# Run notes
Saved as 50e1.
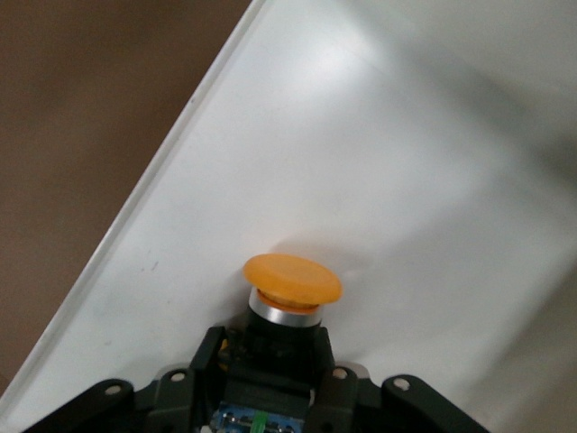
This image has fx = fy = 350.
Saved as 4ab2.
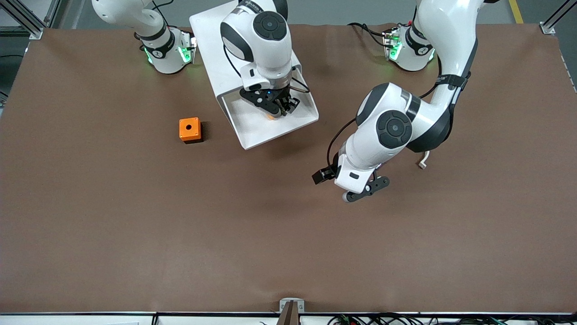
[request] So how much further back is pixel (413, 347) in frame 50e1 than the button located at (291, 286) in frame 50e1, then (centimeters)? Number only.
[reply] 3.2
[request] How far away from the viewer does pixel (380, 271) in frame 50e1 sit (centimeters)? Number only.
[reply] 15.5
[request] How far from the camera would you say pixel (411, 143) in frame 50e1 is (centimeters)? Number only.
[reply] 14.7
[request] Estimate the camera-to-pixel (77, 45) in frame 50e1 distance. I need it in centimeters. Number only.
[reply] 14.8
